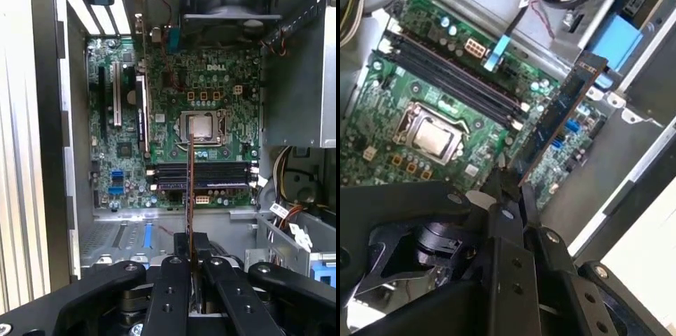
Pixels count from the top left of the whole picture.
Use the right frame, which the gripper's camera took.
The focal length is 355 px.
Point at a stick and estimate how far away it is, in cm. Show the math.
Pixel: (556, 118)
Opposite edges: (515, 169), (597, 56)
Apparent span = sqrt((597 - 515)**2 + (169 - 56)**2) = 140 px
Actual span ~ 5.8 cm
Depth = focal length * actual span / apparent span = 355 * 5.8 / 140 = 14.7 cm
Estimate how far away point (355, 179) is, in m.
0.422
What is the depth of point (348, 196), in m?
0.086
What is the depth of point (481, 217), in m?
0.123
